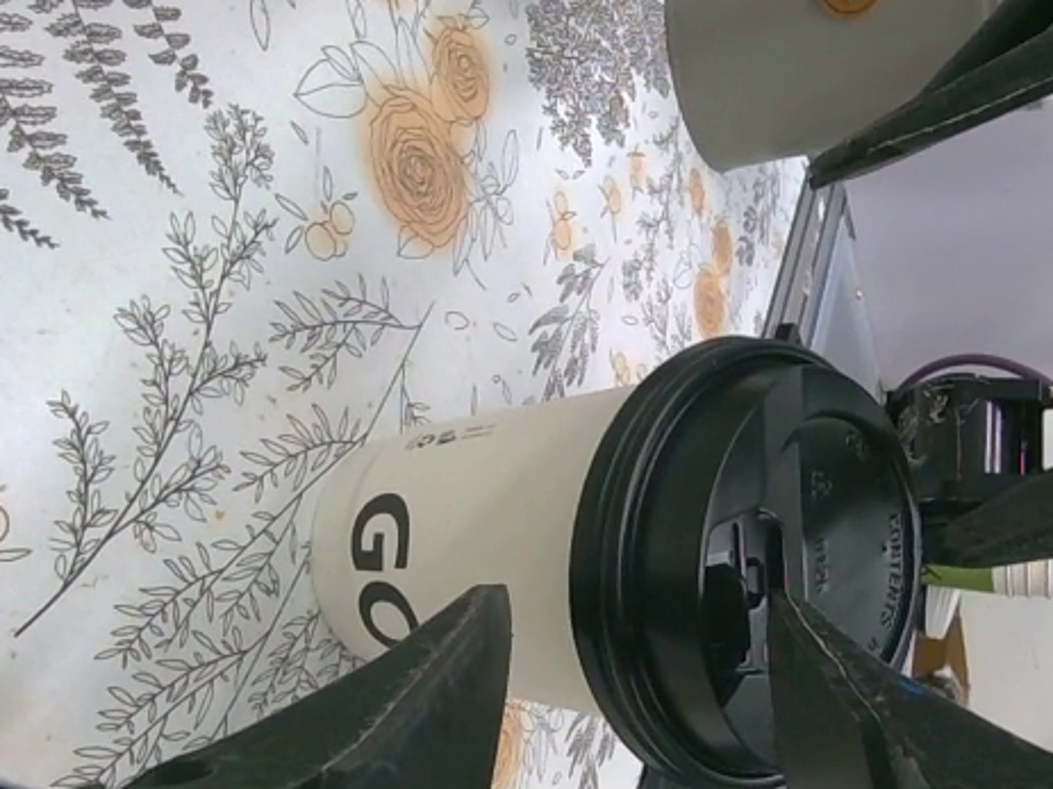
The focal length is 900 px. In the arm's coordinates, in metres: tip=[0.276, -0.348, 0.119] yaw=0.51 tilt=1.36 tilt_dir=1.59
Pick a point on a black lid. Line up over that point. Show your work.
Black lid: pixel (747, 471)
Where the gripper would land: (638, 609)
Offset right in the picture: about 0.009 m
Offset up in the picture: about 0.024 m
Picture right, in the arm's axes = (cos(yaw), sin(yaw)) = (cos(0.51), sin(0.51)) = (0.873, 0.488)
Picture up, in the arm's axes = (-sin(yaw), cos(yaw)) = (-0.488, 0.873)
Move = offset right * picture right + offset up * picture up = 0.009 * (0.873, 0.488) + 0.024 * (-0.488, 0.873) = (-0.004, 0.025) m
Goal = tip + move = (0.276, -0.348) + (-0.004, 0.025) = (0.272, -0.323) m
Length of the move = sqrt((-0.004)^2 + 0.025^2) = 0.025 m
Lined up before the move (within 0.02 m)? 0.025 >= 0.02, so no
